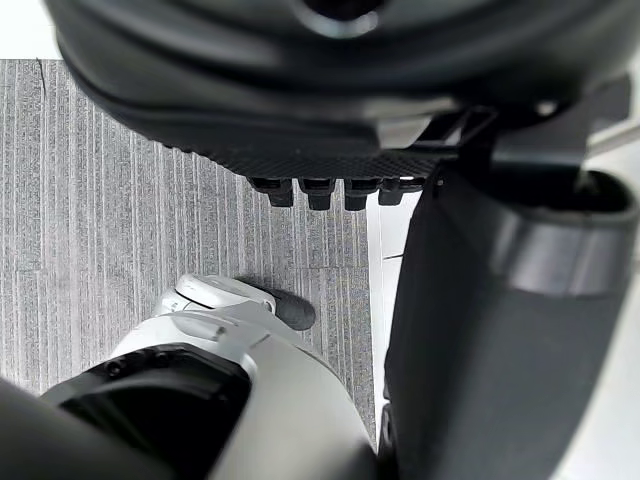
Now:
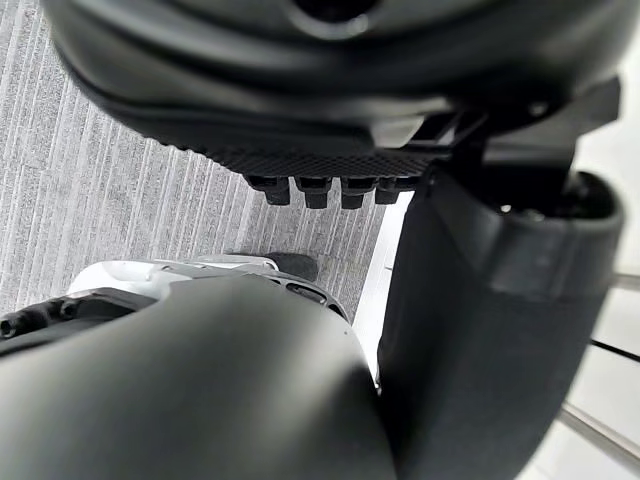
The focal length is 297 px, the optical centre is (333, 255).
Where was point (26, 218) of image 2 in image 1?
[31, 320]
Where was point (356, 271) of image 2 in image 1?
[358, 274]
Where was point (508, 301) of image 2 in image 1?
on the gripper
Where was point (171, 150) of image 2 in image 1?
[156, 216]
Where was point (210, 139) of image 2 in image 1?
on the gripper
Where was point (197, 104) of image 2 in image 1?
on the gripper
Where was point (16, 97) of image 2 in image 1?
out of view
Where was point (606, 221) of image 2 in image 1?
on the gripper
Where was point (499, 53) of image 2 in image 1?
on the gripper
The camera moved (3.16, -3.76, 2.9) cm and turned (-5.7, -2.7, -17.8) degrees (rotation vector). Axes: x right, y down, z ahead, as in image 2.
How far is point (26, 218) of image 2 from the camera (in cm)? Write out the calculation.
In image 1: (31, 320)
Lens distortion: small
Without the rotation = (31, 320) rotated by (5.7, 2.7, 17.8) degrees = (58, 200)
Shift in x = 58 - 26 = 32 px
Pixels from centre = 58 - 333 = -275 px
Depth = (focal length * move right - pixels from centre * move ahead) / shift = (297 * 3.16 - (-275) * 2.9) / 32 = (938.52 - (-797.5)) / 32 = 1736.02 / 32 = 54.3 cm
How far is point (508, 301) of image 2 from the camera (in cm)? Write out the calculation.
In image 1: it moves with the camera, so can't triangulate
Depth ≈ 4.3 cm
